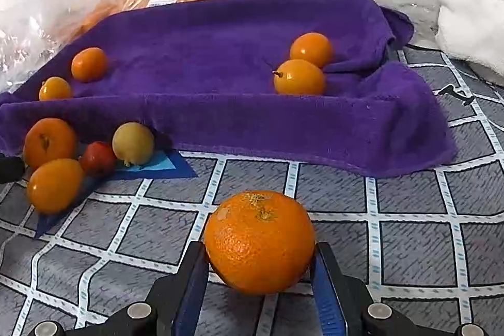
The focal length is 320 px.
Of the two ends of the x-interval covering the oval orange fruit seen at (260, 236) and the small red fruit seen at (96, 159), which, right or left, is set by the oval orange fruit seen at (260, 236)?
right
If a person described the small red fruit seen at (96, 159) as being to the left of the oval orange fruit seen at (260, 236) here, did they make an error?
no
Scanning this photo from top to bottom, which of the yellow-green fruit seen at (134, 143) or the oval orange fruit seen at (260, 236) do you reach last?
the oval orange fruit
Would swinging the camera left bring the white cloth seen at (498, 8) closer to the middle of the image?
no
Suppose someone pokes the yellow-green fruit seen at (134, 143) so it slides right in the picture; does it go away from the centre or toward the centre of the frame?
toward the centre
